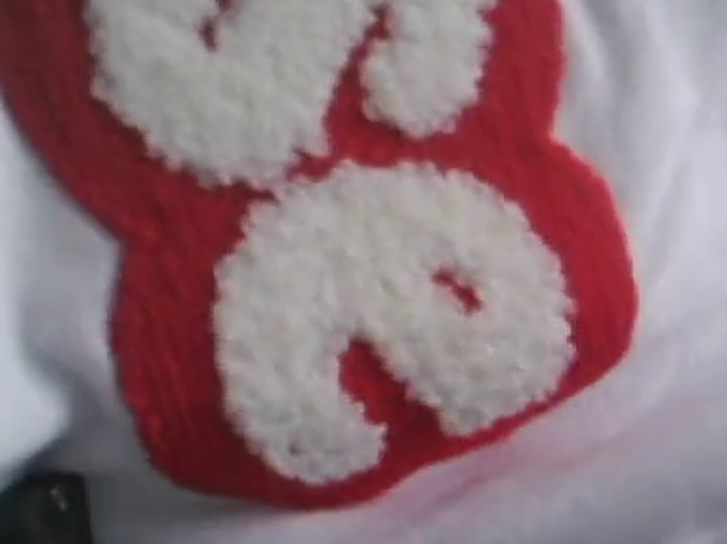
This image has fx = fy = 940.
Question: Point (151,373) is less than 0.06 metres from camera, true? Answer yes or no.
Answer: No

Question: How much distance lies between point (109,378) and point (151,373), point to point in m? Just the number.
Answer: 0.005

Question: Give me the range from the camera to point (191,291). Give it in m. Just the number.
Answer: 0.111

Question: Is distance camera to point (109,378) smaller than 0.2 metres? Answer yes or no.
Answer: Yes

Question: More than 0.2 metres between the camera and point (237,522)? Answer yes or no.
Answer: No

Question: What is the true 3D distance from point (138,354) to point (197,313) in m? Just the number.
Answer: 0.008

